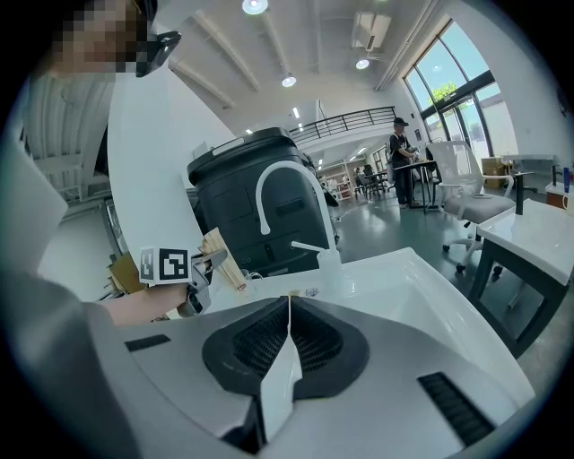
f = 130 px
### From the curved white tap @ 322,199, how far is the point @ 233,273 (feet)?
1.0 feet

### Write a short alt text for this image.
Gripper camera view of a white sink and faucet in a bright, high-ceilinged workspace.

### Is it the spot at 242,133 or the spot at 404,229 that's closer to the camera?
The spot at 404,229

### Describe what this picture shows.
A fisheye view from a gripper shows a white sink with a curved faucet, a large dark bin behind it, and a bright open workspace with a person standing at a table in the background.

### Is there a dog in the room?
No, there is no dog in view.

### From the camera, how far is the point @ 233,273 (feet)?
1.1 feet

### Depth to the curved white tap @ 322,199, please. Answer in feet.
0.9 feet

